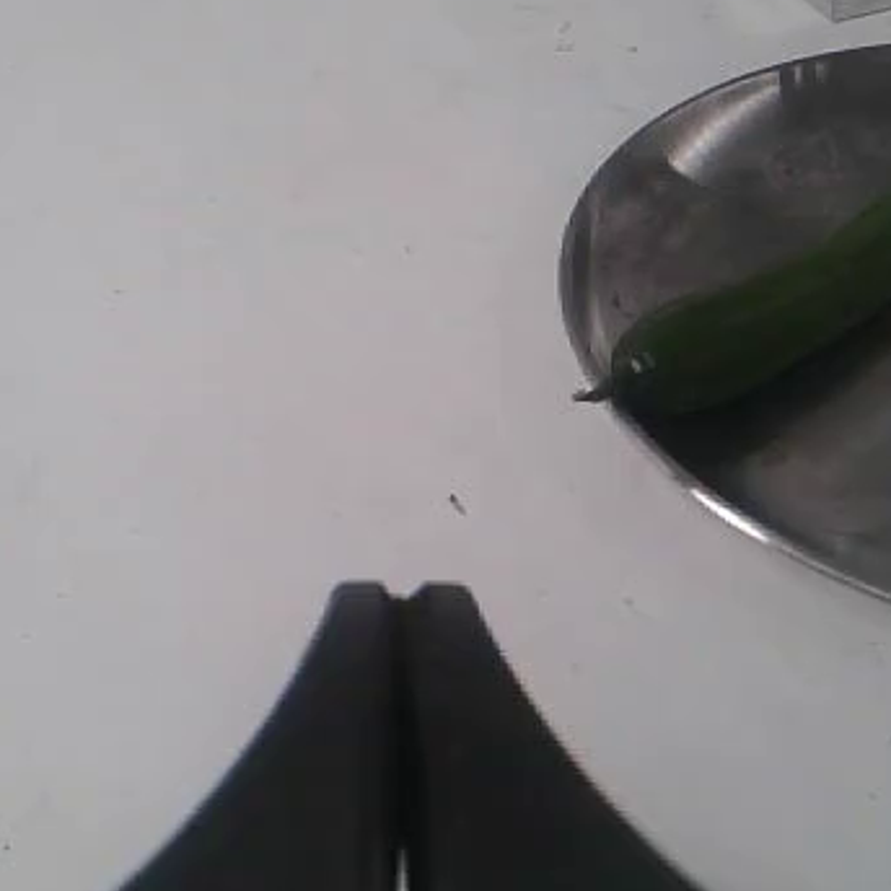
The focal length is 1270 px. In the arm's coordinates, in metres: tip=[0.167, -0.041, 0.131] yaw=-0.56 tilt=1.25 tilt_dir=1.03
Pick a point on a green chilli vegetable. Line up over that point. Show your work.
Green chilli vegetable: at (778, 306)
Where the gripper would land: below the image
Offset right in the image ≈ 0.092 m
Offset up in the image ≈ 0.188 m
Image right, in the arm's axes = (cos(yaw), sin(yaw)) = (cos(-0.56), sin(-0.56)) = (0.847, -0.531)
Image up, in the arm's axes = (-sin(yaw), cos(yaw)) = (0.531, 0.847)
Move = offset right * image right + offset up * image up = 0.092 * (0.847, -0.531) + 0.188 * (0.531, 0.847) = (0.178, 0.110) m
Goal = tip + move = (0.167, -0.041) + (0.178, 0.110) = (0.345, 0.069) m
Length of the move = sqrt(0.178^2 + 0.110^2) = 0.209 m
Lined up before moving (within 0.02 m)? 0.209 >= 0.02, so no
